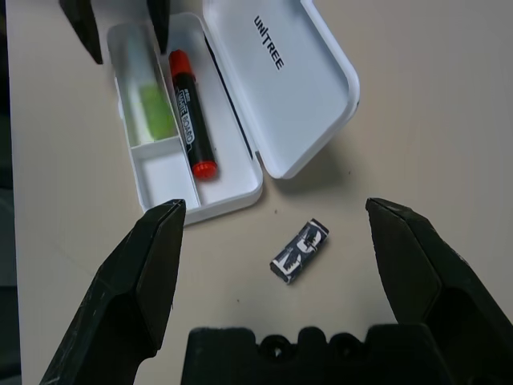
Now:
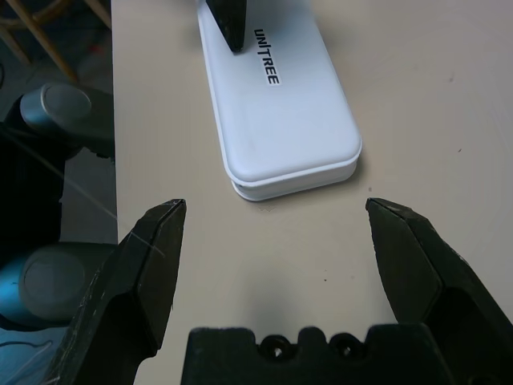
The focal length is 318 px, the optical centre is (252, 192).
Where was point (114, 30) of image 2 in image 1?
[11, 58]
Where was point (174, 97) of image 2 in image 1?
[82, 129]
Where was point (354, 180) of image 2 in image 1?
[261, 204]
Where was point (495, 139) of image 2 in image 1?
[374, 162]
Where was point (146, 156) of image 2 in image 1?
[52, 191]
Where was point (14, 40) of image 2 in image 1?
out of view
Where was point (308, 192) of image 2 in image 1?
[219, 218]
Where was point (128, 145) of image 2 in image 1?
[32, 180]
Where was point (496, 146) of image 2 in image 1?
[374, 168]
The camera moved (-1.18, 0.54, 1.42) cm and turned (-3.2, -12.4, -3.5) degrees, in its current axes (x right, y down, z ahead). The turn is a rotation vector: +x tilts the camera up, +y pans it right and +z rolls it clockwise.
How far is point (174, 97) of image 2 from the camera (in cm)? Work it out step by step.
In image 1: (82, 129)
Lens distortion: small
With the camera's turn undone = (82, 129) rotated by (3.2, 12.4, 3.5) degrees = (165, 109)
Parallax in y = 109 − 97 = 12 px
Pixels from centre = 109 − 192 = -83 px
Depth = (focal length × move down − pixels from centre × move ahead) ÷ parallax = (318 × 0.54 − (-83) × 1.42) ÷ 12 = (171.72 − (-117.86)) ÷ 12 = 289.58 ÷ 12 = 24.1 cm
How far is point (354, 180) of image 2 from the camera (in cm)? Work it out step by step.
In image 1: (261, 204)
Lens distortion: small
With the camera's turn undone = (261, 204) rotated by (3.2, 12.4, 3.5) degrees = (331, 189)
Parallax in x = 331 − 354 = -23 px
Pixels from centre = 331 − 252 = 79 px
Depth = (focal length × move right − pixels from centre × move ahead) ÷ parallax = (318 × (-1.18) − 79 × 1.42) ÷ (-23) = (-375.24 − 112.18) ÷ (-23) = -487.42 ÷ (-23) = 21.2 cm
